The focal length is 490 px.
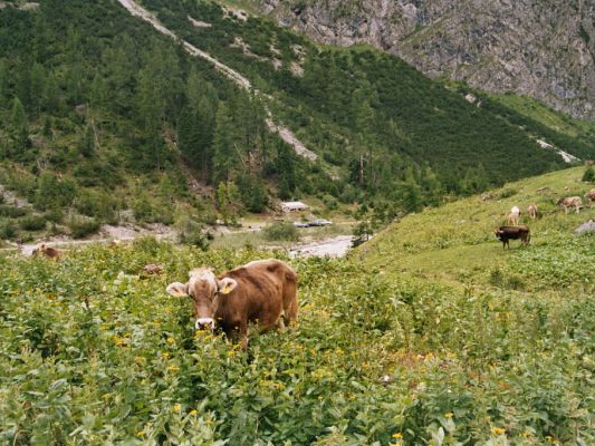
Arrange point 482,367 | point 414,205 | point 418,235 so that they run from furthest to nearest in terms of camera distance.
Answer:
point 414,205, point 418,235, point 482,367

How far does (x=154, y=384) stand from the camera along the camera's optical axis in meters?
5.70

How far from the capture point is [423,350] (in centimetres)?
1050

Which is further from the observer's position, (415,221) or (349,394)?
(415,221)

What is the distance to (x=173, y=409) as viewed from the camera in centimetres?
518

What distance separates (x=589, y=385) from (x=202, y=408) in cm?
512

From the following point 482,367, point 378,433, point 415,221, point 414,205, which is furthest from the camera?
point 414,205

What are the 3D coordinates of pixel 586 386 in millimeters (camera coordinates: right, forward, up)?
(3732, 6391, -2112)

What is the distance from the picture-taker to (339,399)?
17.8 ft

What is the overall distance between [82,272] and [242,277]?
723 cm

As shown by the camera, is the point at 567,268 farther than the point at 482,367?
Yes

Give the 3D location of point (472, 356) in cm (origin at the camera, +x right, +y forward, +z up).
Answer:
(320, 902, -244)

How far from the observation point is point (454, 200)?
191ft

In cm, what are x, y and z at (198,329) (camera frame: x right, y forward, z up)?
(-159, 785, -171)

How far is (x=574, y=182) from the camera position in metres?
39.9

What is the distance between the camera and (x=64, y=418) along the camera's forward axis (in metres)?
4.96

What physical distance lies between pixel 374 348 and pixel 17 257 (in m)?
14.9

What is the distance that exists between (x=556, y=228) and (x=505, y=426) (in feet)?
93.1

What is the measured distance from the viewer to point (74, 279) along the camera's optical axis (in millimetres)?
13346

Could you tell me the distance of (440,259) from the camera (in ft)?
95.0

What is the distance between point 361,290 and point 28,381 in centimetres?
999

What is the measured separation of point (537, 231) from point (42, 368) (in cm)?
3060
